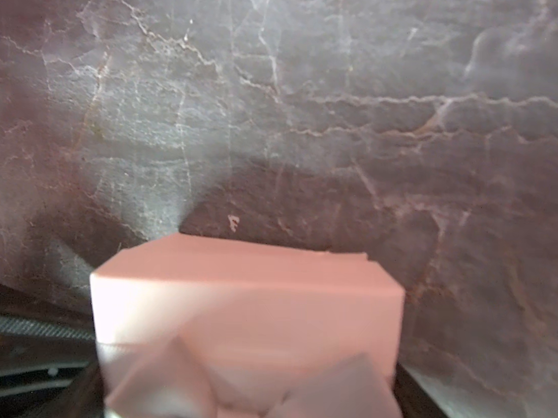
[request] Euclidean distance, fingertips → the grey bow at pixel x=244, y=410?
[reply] approx 19 millimeters
